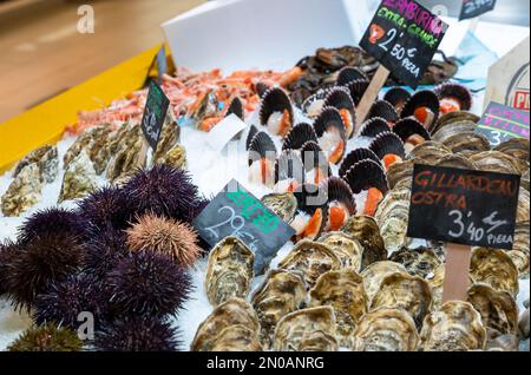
Is the width of the wooden sign stake near (371,94) above 1 cm? yes
In the real world, how long is the handwritten price tag near (464,206), in centimetres? Roughly is fine. Number only. 11
Out of the purple sea urchin near (146,285) and the wooden sign stake near (371,94), which one is the farther away? wooden sign stake
I need the width of the closed oyster shell near (342,300). Measure in centimetres. Roughly is fine. Number only. 6
Test: the purple sea urchin near (146,285) width greater than 20 cm? no
What is the direct line distance between the wooden sign stake near (371,94) and the white paper near (224,132), in centimetres? Roughly is fine. Number only. 27
